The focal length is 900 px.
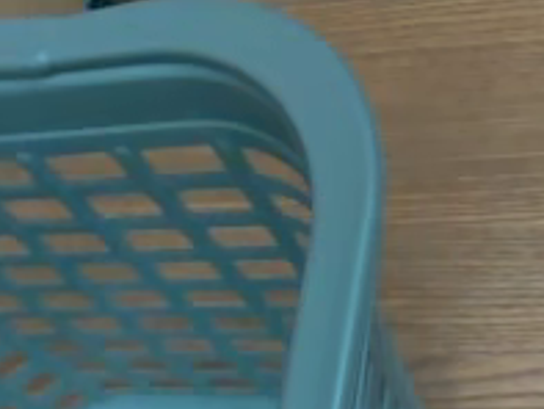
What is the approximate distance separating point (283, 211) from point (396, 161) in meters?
0.252

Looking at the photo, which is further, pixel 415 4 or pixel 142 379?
pixel 415 4

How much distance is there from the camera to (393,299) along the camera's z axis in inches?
20.01

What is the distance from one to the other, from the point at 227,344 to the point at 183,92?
0.183 meters

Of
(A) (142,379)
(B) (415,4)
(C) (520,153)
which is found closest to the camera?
(A) (142,379)

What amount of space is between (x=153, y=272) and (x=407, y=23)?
0.308 metres

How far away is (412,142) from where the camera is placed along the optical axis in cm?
55.6

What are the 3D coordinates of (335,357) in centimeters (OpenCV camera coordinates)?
(1.3, 3.2, 19.0)

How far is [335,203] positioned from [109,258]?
0.176m

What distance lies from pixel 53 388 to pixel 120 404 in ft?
0.119

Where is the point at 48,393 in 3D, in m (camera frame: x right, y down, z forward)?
(-0.114, 0.099, 0.488)

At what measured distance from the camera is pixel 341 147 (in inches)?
8.50

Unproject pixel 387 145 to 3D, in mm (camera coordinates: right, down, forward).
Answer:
(72, -37, 562)

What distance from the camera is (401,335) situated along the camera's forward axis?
0.495 metres

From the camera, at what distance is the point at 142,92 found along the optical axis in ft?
0.887

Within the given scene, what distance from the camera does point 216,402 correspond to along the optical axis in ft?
1.592

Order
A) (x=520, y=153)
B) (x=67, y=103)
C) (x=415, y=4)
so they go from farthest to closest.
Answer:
(x=415, y=4), (x=520, y=153), (x=67, y=103)

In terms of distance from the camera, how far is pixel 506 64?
1.823ft

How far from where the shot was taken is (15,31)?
281mm

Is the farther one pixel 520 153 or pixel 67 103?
pixel 520 153

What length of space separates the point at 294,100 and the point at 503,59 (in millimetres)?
364

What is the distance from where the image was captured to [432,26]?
0.595 meters
